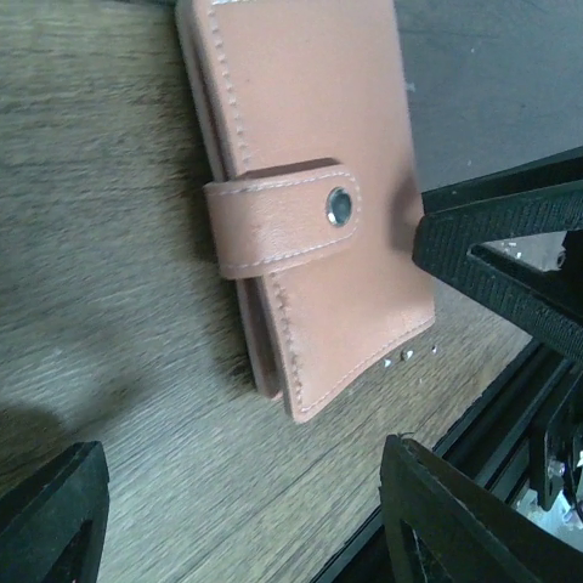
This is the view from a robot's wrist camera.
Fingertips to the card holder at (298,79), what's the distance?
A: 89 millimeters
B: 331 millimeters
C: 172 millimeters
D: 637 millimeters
A
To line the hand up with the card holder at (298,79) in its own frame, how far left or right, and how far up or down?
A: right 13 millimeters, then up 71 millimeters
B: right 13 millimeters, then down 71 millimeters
A
